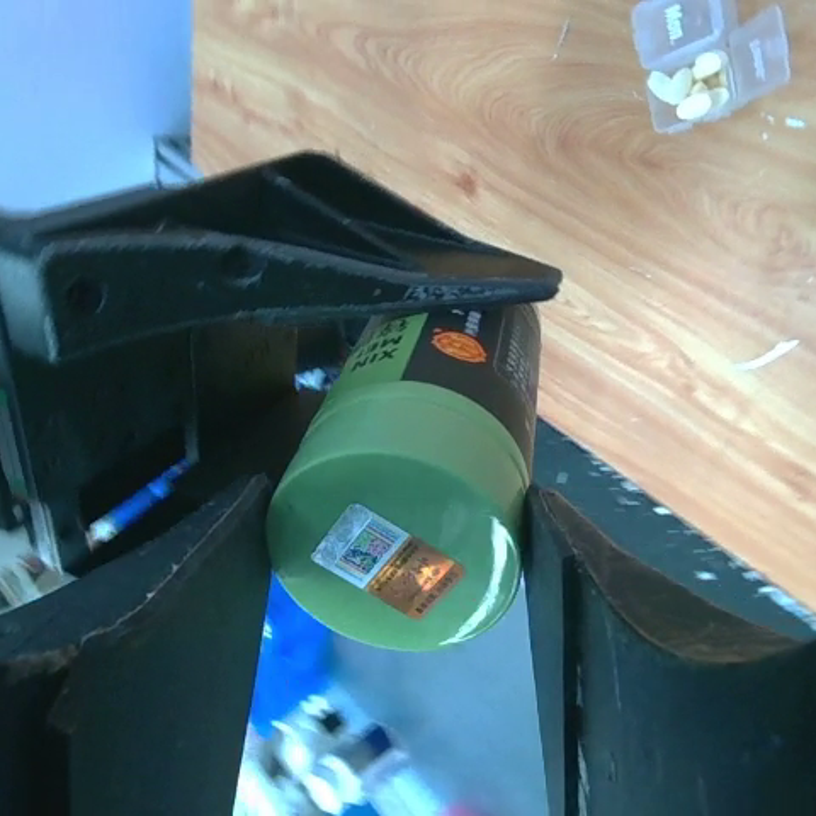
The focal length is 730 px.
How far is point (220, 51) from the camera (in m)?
0.613
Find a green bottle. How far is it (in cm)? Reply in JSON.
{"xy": [396, 505], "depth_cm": 12.8}
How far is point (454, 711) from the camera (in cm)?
65.1
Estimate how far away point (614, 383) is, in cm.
42.3
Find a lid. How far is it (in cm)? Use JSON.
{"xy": [757, 41], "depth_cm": 28.3}
